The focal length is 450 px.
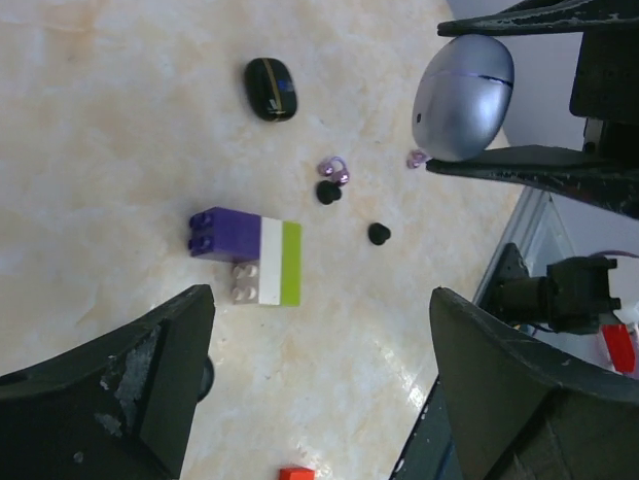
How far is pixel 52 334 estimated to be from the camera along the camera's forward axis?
25.2 centimetres

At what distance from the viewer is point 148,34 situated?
321 mm

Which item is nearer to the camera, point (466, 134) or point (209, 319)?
point (209, 319)

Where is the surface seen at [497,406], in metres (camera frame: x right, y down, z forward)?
(0.036, 0.034, 0.090)

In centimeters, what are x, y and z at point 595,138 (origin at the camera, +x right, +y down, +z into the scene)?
(13.0, -4.8, 20.9)

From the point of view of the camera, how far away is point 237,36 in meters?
0.377

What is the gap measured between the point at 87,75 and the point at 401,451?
0.426 meters

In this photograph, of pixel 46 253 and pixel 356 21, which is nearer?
pixel 46 253

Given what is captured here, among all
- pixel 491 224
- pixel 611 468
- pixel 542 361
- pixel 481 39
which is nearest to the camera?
pixel 611 468

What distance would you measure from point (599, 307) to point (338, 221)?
31.5cm

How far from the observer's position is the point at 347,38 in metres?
0.481

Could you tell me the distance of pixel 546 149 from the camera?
0.211m

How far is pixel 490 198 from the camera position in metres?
0.660

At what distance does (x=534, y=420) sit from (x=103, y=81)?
31.3cm

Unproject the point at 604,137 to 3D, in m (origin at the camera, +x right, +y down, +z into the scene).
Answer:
(0.130, -0.047, 0.201)

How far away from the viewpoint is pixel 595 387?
0.230 ft

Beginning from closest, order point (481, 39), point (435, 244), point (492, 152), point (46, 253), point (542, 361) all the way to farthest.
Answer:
point (542, 361) → point (481, 39) → point (492, 152) → point (46, 253) → point (435, 244)

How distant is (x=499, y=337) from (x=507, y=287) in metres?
0.549

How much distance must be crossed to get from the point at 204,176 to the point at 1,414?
0.967ft

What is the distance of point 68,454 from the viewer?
0.218ft

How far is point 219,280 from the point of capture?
0.331 m

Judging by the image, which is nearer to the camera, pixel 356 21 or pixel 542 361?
pixel 542 361

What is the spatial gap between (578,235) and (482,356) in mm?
875
